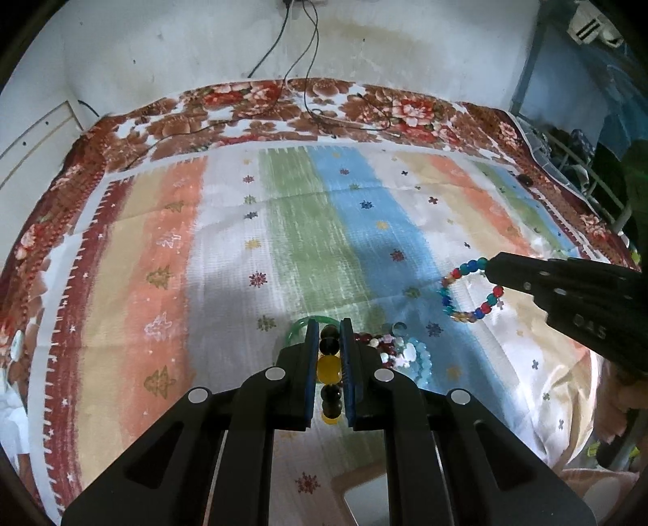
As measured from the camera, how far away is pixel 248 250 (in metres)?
0.320

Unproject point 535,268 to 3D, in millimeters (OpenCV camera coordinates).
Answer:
(130, 1, 117)

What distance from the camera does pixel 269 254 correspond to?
32.0 cm

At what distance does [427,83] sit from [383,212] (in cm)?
88.7

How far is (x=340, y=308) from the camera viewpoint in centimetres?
28.4

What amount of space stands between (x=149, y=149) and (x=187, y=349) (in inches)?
22.73

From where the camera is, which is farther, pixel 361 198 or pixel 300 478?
pixel 361 198

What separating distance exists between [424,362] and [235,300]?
0.227m

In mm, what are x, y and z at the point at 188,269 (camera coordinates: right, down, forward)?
(-181, 3, 287)

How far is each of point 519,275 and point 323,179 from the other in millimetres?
387

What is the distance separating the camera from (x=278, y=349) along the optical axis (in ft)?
0.801

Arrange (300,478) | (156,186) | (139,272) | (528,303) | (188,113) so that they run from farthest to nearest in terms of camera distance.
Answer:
1. (188,113)
2. (156,186)
3. (528,303)
4. (139,272)
5. (300,478)

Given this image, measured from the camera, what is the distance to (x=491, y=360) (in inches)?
9.88

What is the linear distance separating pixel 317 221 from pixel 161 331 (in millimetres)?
263

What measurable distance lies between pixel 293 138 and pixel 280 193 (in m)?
0.239

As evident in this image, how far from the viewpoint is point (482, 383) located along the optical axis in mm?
231

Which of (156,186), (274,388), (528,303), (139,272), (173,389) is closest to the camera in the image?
(274,388)

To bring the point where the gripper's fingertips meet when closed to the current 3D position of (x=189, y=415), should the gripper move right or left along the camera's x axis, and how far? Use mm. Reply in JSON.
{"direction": "left", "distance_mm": 40}

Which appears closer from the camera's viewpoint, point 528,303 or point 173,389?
point 173,389

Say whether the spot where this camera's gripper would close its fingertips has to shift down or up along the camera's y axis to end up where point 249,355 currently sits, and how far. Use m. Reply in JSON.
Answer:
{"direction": "down", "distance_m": 0.056}

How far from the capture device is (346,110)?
694 millimetres

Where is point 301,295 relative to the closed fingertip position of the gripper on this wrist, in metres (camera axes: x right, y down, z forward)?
(-0.031, -0.001, 0.158)

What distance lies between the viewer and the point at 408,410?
60 millimetres

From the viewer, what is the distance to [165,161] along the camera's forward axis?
44.6cm

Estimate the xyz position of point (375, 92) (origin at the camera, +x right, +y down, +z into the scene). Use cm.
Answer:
(16.9, -63.0, 72.7)

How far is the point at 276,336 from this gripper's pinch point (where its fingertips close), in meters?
0.140

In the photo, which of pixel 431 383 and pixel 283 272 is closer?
pixel 431 383
